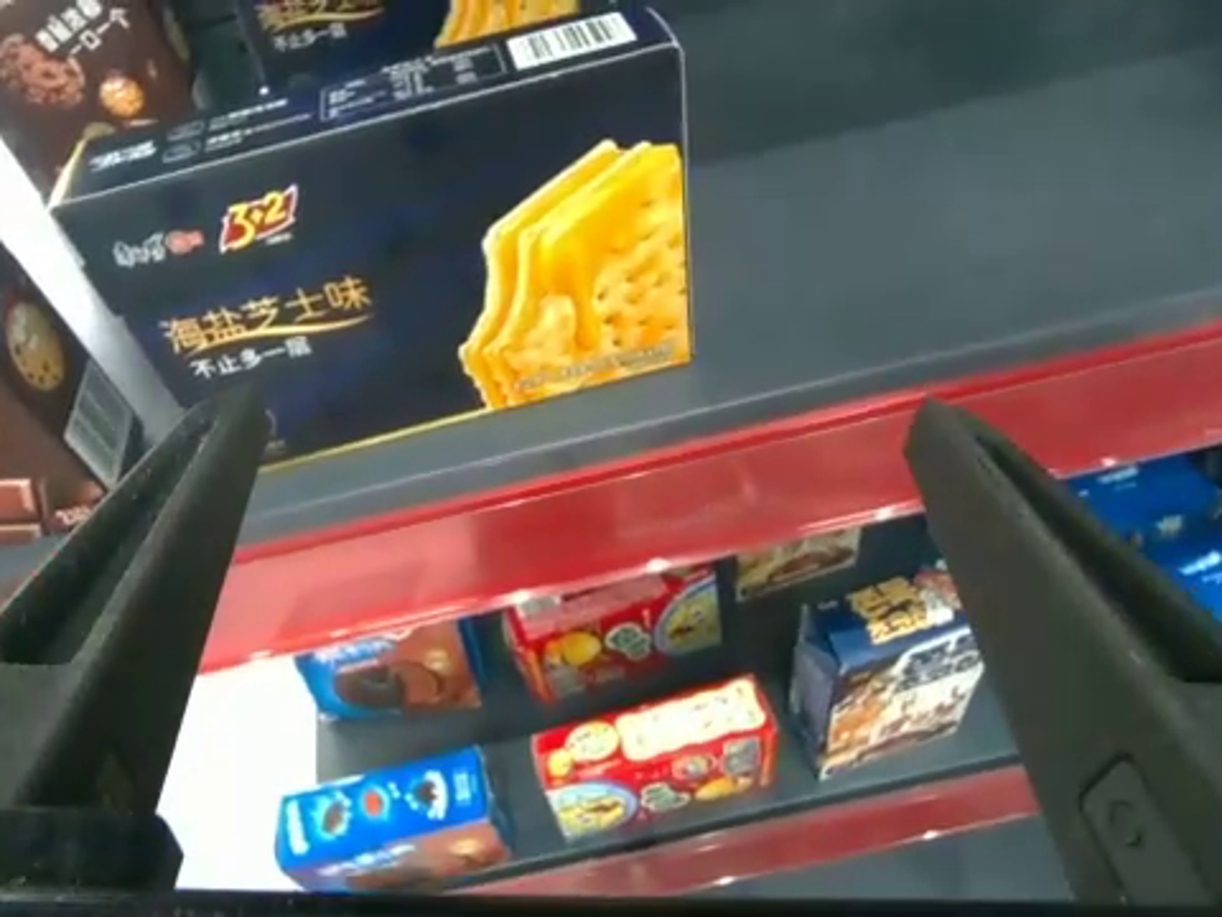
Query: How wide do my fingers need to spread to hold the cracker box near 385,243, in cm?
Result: I'd put it at 9.8 centimeters.
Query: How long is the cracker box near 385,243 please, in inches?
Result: 5.8 inches or so.
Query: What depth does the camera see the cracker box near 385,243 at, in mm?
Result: It's 211 millimeters away.
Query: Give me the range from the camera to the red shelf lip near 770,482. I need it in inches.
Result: 9.8 inches.
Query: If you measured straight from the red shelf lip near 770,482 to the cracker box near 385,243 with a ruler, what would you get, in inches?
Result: That's roughly 5.2 inches.
